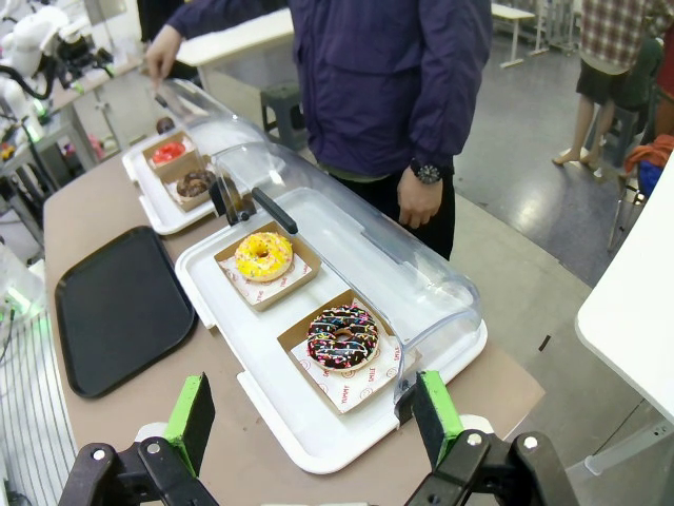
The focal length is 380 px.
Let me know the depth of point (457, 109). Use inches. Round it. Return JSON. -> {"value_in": 22}
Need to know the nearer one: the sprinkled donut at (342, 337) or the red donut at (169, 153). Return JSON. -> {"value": "sprinkled donut"}
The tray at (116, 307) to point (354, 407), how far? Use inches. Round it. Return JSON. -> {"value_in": 18}
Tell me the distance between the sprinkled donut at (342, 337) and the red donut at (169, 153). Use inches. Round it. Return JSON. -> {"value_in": 28}
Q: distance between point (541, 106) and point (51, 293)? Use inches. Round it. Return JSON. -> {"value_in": 131}
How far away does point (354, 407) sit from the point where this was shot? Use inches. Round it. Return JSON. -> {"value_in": 17}
